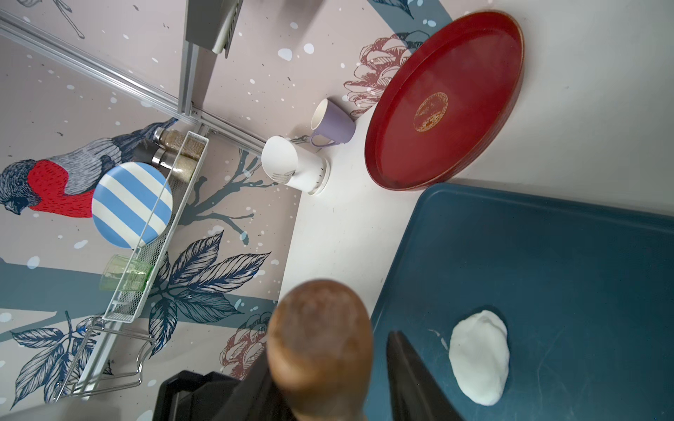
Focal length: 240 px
### Poking the dough so it moves toward the image's vertical centre line: left or right side?
right

### If an object sitting exactly at the photo's centre swapped places with the dough, which way would that object move, left or right?
right

### If you swept your gaze across the photo from one side edge to the other, which edge, right or left, should you start from to reach the blue board at (567, 266) as early as possible?
right

